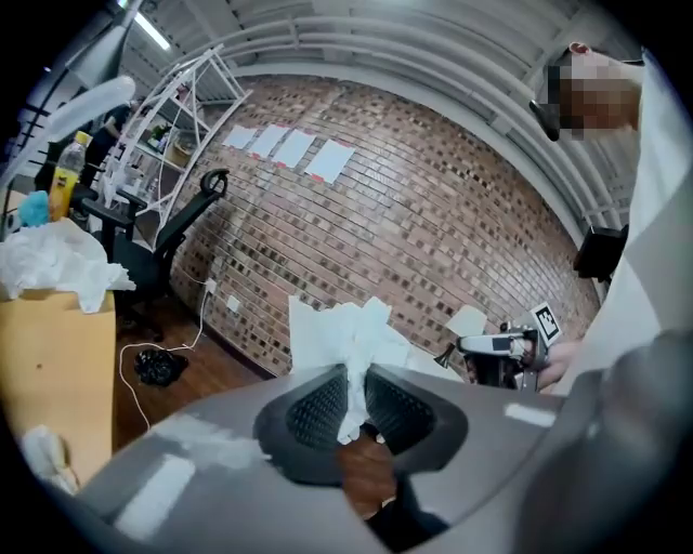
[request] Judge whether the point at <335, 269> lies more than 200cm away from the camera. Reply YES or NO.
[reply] NO
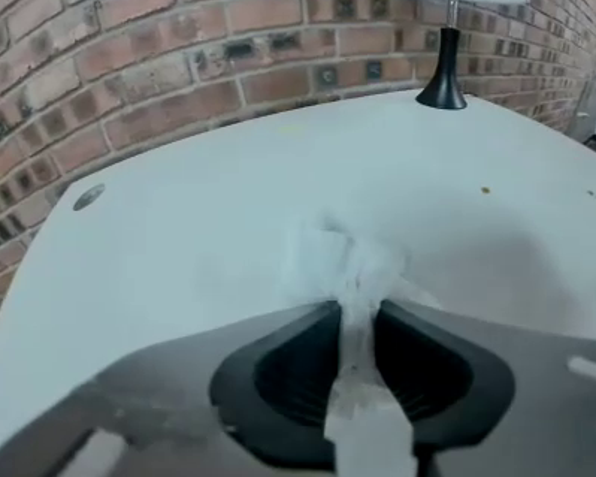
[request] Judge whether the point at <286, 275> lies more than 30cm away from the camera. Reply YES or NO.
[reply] NO
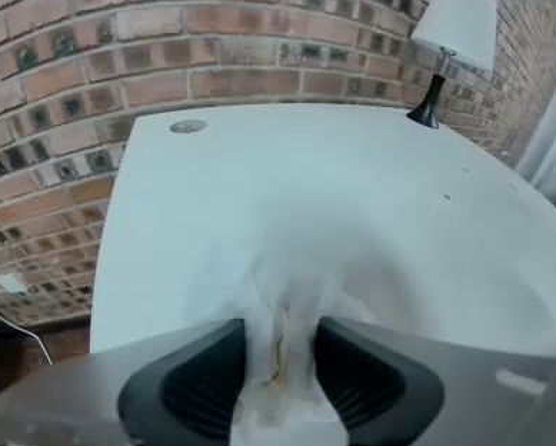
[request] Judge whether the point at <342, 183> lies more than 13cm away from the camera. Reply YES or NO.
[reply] YES
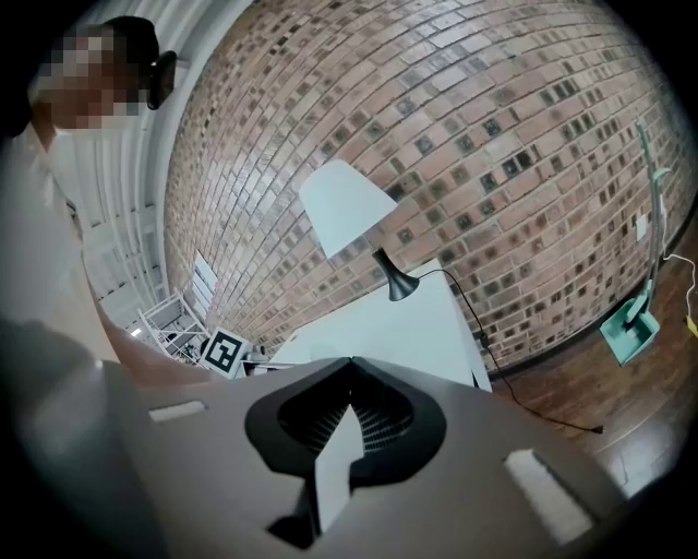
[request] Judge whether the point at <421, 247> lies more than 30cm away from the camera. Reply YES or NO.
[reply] YES
